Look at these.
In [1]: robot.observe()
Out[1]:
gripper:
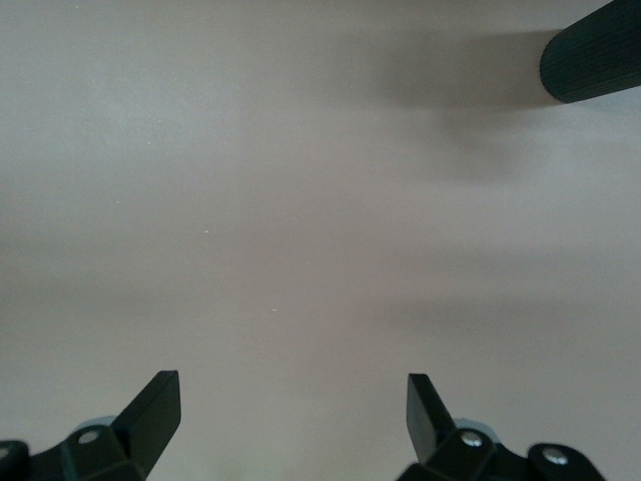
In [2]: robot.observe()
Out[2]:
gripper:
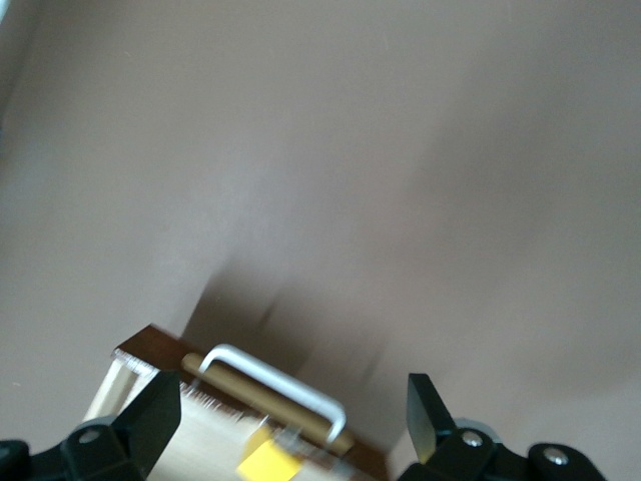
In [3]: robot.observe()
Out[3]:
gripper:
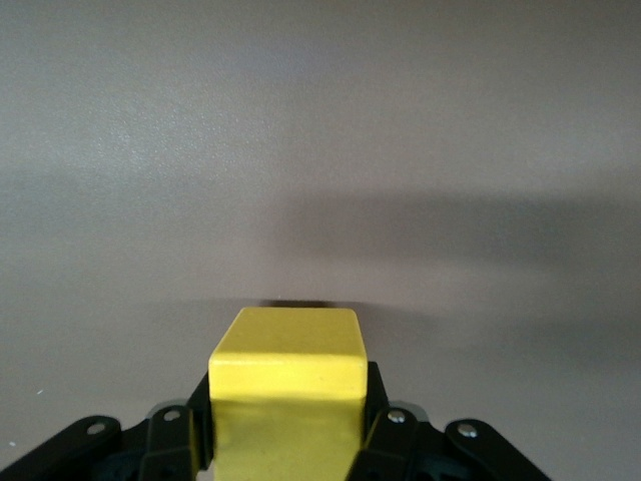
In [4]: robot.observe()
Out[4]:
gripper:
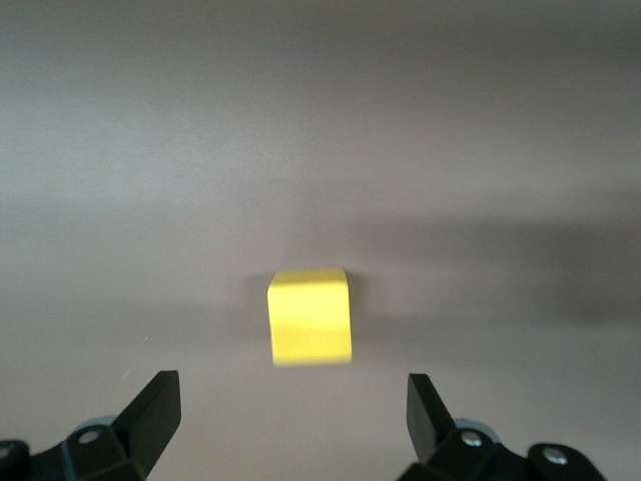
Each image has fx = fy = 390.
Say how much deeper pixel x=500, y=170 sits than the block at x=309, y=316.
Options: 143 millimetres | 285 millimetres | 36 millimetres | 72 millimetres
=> 36 millimetres
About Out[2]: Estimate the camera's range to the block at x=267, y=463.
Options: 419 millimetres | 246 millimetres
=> 419 millimetres
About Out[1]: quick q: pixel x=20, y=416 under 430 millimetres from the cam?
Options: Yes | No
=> No
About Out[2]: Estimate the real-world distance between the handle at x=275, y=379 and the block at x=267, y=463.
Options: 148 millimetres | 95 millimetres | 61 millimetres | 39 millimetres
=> 95 millimetres
